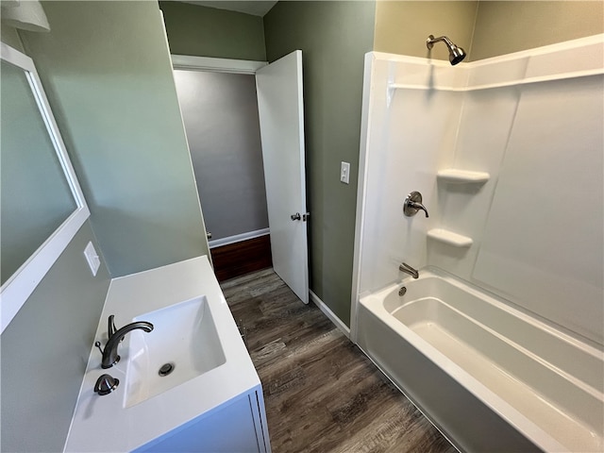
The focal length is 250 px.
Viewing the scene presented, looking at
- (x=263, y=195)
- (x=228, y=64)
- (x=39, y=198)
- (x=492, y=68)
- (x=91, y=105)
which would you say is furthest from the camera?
(x=263, y=195)

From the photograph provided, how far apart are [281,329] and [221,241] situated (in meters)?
1.69

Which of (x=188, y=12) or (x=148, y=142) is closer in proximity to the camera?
(x=148, y=142)

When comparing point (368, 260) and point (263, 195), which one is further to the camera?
point (263, 195)

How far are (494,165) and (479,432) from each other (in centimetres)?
132

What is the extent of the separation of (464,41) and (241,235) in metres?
2.86

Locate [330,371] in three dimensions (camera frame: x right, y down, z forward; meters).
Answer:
(0.18, 0.93, 1.59)

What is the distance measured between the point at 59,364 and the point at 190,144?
249 cm

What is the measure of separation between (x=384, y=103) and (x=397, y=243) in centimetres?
87

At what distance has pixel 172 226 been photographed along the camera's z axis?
1375mm

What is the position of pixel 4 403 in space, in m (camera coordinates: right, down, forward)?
(-0.56, 0.33, 0.47)

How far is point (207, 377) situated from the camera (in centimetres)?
78

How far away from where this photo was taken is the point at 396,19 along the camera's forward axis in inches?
44.1

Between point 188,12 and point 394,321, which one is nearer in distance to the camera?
point 394,321

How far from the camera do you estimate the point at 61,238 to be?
32.8 inches

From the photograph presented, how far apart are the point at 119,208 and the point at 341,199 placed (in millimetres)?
1196

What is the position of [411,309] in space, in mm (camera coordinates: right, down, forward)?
(783, 593, 1780)

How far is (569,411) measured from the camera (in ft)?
4.06

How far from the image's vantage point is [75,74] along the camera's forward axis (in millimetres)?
1007

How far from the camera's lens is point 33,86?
0.91 m

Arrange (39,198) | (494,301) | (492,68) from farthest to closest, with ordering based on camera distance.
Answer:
(494,301) → (492,68) → (39,198)

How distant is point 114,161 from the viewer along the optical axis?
1152mm

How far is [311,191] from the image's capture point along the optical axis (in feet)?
6.07
